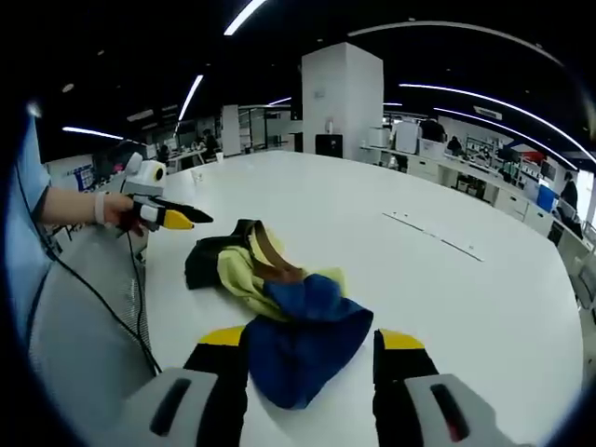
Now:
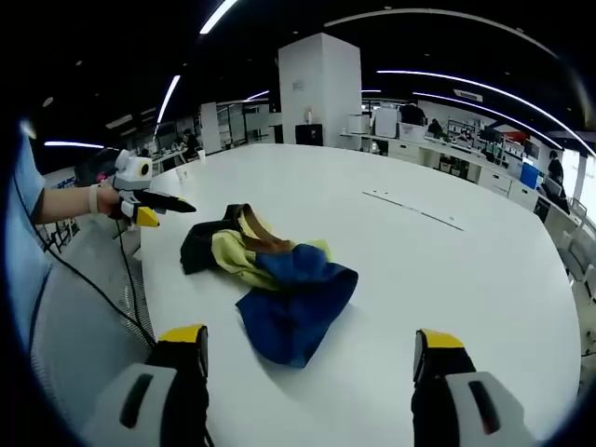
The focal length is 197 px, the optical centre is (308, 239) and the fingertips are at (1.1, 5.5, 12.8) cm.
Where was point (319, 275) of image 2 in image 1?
[332, 313]
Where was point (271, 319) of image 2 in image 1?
[275, 354]
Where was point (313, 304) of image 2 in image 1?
[322, 344]
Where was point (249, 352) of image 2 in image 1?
[250, 385]
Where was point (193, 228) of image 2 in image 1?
[200, 242]
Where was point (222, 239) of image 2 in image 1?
[229, 259]
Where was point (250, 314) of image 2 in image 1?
[252, 343]
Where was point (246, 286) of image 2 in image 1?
[251, 312]
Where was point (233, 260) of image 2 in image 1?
[239, 283]
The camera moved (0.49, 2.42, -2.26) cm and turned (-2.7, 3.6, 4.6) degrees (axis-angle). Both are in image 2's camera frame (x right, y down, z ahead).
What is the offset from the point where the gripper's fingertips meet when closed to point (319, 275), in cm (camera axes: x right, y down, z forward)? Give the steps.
Match in image 1: (332, 313)
Lens distortion: too large to triangulate
Estimated depth ≈ 21.1 cm
Right of the camera = (x − centre x) × depth ÷ focal length = (319 − 308) × 21.1 ÷ 197 = 1.2 cm
Down from the camera = (y − centre y) × depth ÷ focal length = (275 − 239) × 21.1 ÷ 197 = 3.9 cm
From the fingertips = (right, down, depth) − fingertips = (1.2, 3.9, 21.1) − (1.1, 5.5, 12.8) = (0.1, -1.6, 8.3) cm
Between the fingers? no
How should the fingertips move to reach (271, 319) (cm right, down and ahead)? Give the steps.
Match in image 1: (275, 354)
Lens distortion: too large to triangulate
Estimated depth ≈ 20.4 cm
Right of the camera ≈ -4.1 cm
Down from the camera ≈ 8.9 cm
From the fingertips = (right, down, depth) − fingertips = (-4.1, 8.9, 20.4) − (1.1, 5.5, 12.8) = (-5.2, 3.4, 7.6) cm
Between the fingers? no
